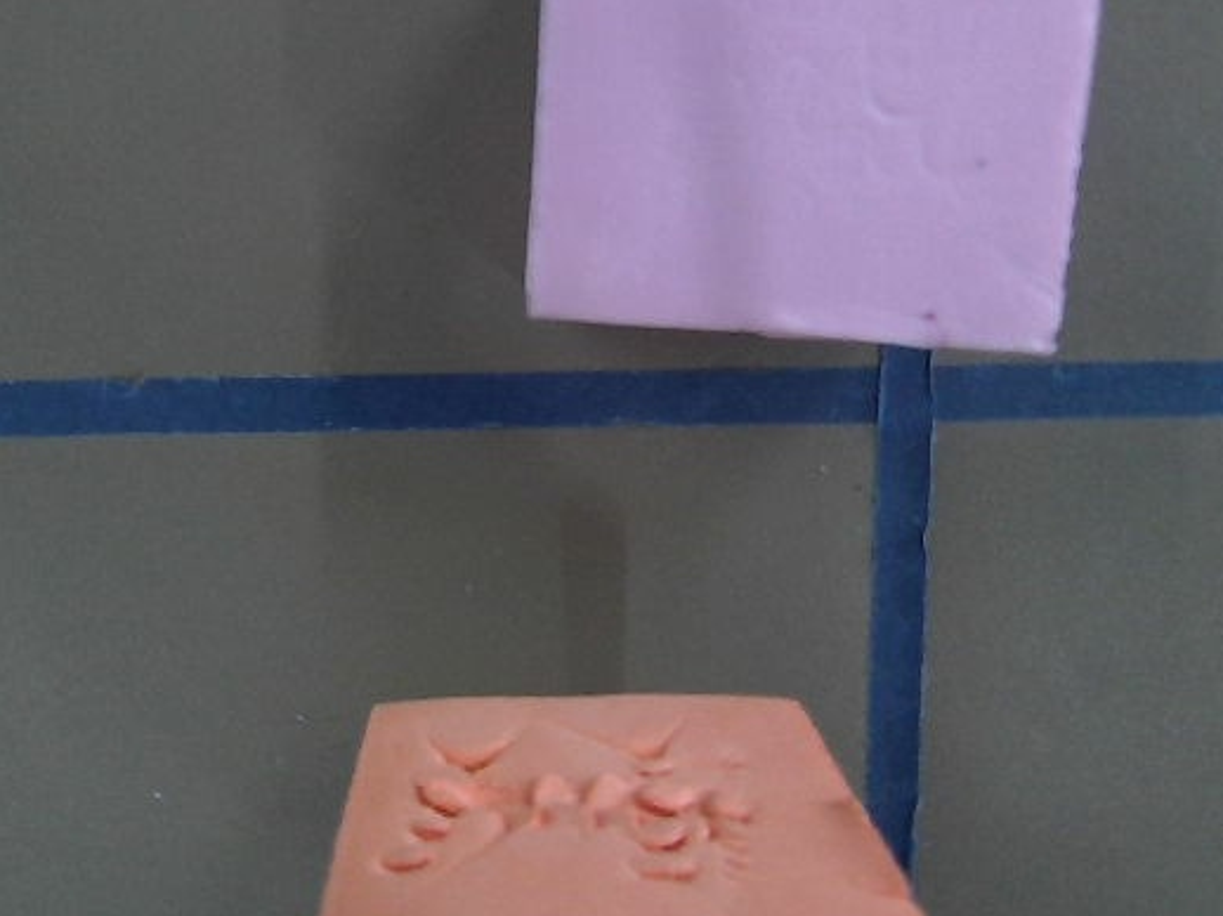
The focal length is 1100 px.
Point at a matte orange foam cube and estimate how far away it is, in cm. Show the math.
Pixel: (513, 825)
Edges: (343, 826), (870, 826)
Size in pixels = 870 - 343 = 527 px
Actual size ≈ 5.8 cm
Depth = focal length · actual size / size in pixels = 1100 · 5.8 / 527 = 12.1 cm
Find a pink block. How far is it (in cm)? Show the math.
Pixel: (813, 81)
Edges: (540, 58), (1087, 89)
Size in pixels = √((1087 - 540)² + (89 - 58)²) = 548 px
Actual size ≈ 6.2 cm
Depth = focal length · actual size / size in pixels = 1100 · 6.2 / 548 = 12.4 cm
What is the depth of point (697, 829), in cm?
12.0
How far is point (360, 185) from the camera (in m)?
0.182
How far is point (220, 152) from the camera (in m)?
0.181
